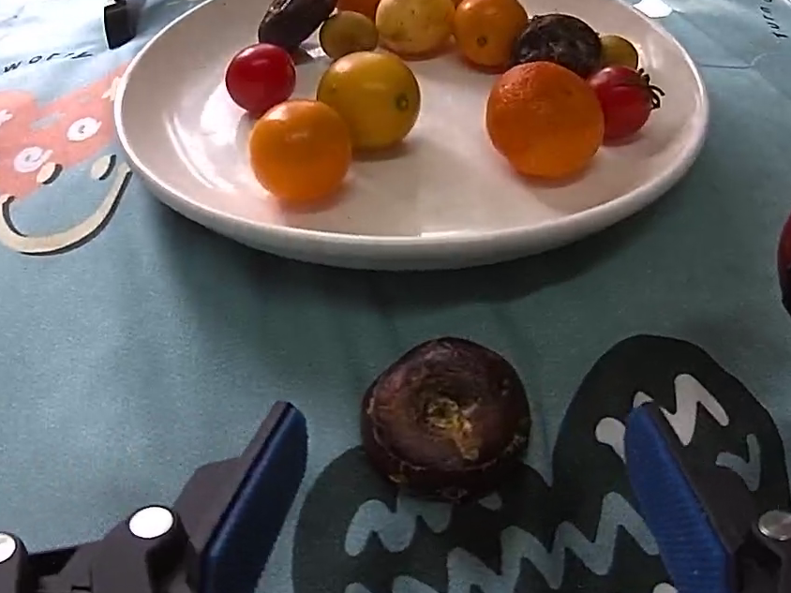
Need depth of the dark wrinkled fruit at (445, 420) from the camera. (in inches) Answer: 5 in
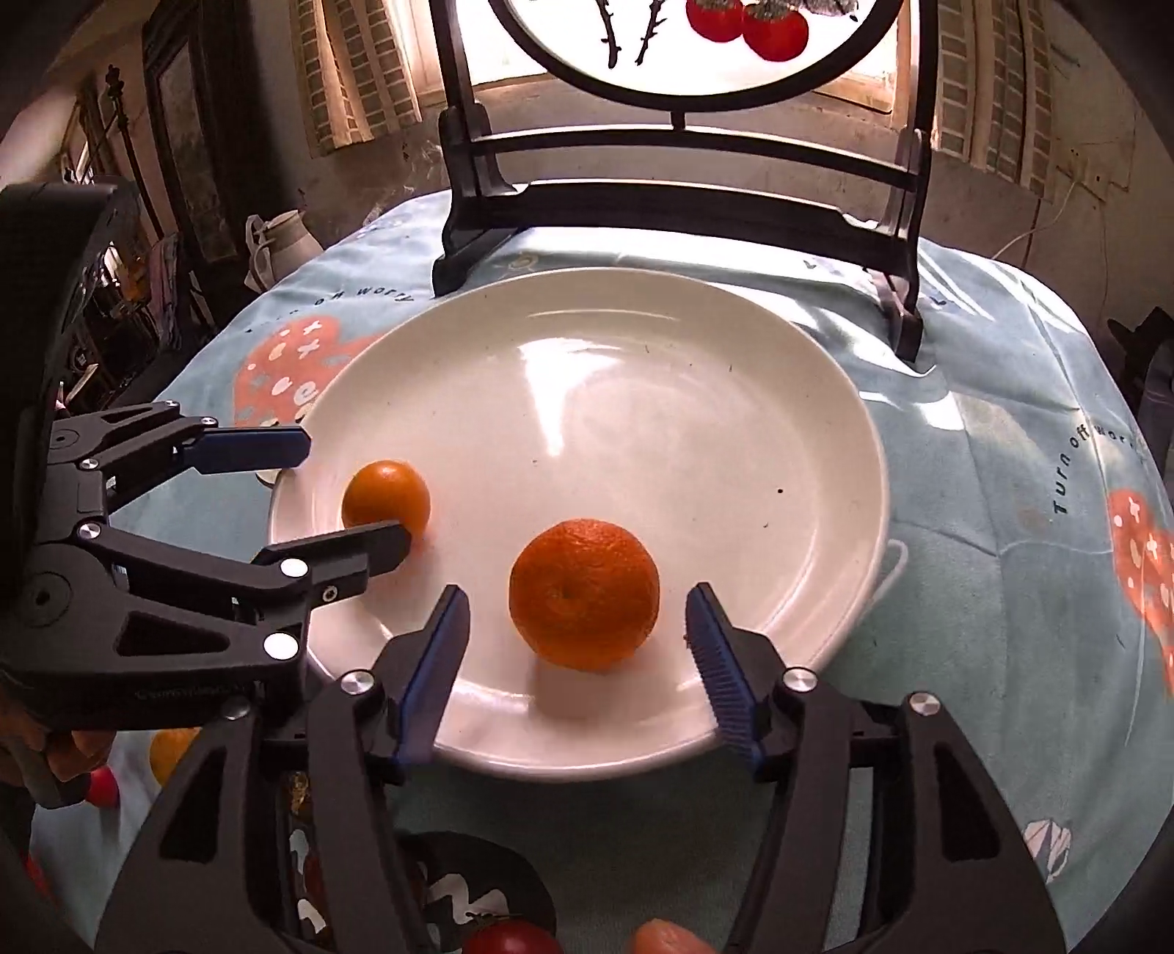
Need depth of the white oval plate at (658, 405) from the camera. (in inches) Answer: 8 in
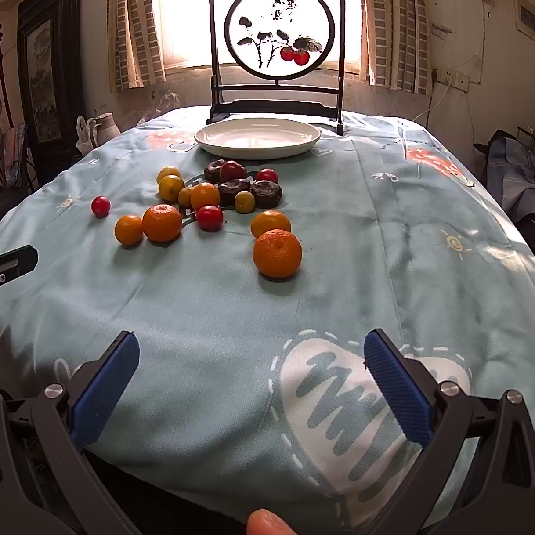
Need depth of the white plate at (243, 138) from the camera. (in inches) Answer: 22 in
